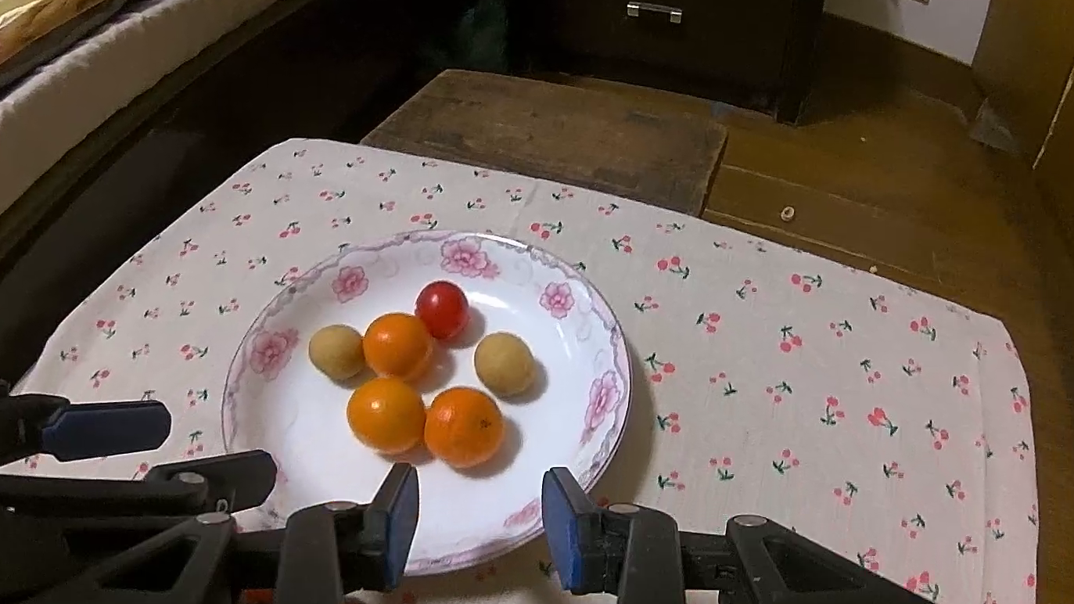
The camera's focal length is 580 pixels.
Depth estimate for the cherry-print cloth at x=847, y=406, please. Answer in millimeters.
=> Roughly 252 mm.
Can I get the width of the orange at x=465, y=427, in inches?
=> roughly 1.3 in
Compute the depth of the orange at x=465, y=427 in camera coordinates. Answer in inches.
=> Around 9.3 in.
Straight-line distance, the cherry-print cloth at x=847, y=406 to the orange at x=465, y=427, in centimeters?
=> Estimated: 19.3 cm.
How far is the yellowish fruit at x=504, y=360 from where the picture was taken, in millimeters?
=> It's 259 mm away.
